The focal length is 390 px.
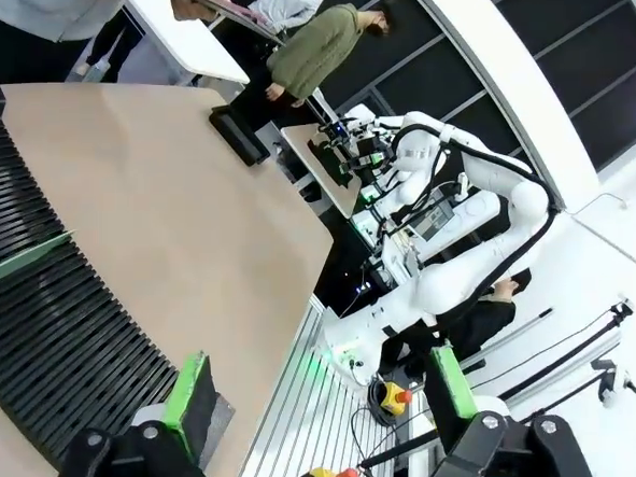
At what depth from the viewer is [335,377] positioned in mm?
1016

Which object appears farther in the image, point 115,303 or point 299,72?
point 299,72

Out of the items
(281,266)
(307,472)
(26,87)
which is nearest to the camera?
(26,87)

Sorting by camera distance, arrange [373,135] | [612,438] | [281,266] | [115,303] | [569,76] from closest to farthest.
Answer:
[115,303], [281,266], [373,135], [612,438], [569,76]

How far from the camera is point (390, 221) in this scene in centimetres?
249.4

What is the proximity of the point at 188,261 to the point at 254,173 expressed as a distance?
0.465 meters

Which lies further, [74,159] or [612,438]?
[612,438]

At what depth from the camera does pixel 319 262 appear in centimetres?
99.2

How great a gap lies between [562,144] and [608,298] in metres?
2.412

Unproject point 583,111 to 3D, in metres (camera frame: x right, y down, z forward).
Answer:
(3.578, -1.751, 4.223)

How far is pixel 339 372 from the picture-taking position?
102.5 cm

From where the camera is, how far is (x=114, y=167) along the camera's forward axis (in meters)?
0.524

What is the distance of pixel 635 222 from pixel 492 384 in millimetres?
2380

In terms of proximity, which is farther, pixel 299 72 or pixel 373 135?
pixel 299 72

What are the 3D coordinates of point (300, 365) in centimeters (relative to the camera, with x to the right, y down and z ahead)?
(-4.2, 30.9, 91.6)

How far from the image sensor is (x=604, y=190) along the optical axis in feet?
13.793

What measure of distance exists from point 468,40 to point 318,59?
2797 mm

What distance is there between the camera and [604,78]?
13.144ft

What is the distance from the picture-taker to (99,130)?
0.536m

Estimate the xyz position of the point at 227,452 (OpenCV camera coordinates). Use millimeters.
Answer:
(-105, 245, 394)

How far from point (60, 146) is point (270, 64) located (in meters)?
2.274

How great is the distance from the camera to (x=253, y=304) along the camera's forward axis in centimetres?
63.3

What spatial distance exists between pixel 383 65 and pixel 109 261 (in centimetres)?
484.4
